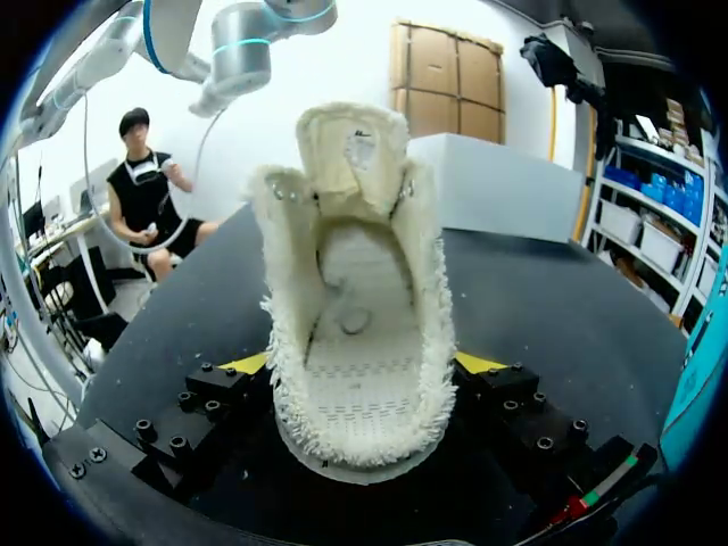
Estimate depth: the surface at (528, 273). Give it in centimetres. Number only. 23.1
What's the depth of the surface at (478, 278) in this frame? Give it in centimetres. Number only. 21.8
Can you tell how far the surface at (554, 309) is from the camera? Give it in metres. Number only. 0.168
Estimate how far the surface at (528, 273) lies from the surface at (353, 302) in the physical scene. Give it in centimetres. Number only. 21.6
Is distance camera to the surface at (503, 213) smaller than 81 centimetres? Yes.
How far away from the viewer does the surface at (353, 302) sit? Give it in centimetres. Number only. 14.0
